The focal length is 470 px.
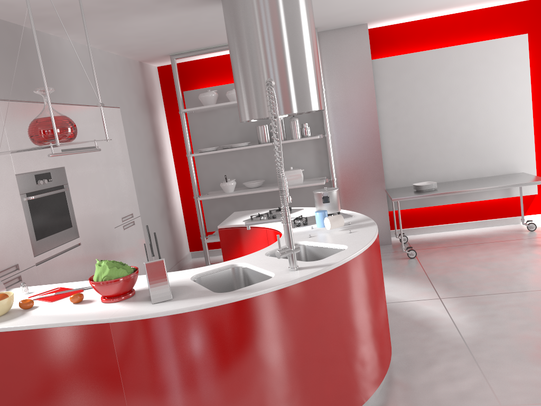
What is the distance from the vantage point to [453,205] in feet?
19.2

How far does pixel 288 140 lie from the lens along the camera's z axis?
204 inches

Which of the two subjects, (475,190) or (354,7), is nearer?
(354,7)

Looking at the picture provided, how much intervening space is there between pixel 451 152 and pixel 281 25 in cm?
318

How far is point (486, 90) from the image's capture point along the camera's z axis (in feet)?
17.4

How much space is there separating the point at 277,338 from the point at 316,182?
132 inches

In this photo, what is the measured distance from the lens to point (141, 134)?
17.7ft

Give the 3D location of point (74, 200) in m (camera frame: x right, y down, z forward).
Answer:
(-1.64, -0.02, 3.92)

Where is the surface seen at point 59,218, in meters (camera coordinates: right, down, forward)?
(-1.66, 0.12, 3.69)

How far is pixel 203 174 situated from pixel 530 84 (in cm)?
395

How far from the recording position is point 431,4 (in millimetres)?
4847

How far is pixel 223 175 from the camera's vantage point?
5926mm

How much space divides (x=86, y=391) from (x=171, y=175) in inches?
170

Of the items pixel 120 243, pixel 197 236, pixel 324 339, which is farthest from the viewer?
pixel 197 236

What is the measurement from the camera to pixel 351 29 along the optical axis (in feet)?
17.5

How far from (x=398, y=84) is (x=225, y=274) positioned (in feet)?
12.5

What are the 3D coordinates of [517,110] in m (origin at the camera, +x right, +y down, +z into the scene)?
(2.79, -1.05, 5.30)

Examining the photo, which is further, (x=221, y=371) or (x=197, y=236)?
(x=197, y=236)

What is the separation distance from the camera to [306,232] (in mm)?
3014

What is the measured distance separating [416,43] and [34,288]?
4.90m

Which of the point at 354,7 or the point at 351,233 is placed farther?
the point at 354,7

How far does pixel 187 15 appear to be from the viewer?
3.90 metres

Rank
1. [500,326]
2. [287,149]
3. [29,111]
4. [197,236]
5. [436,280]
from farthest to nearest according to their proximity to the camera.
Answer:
[197,236]
[287,149]
[436,280]
[29,111]
[500,326]
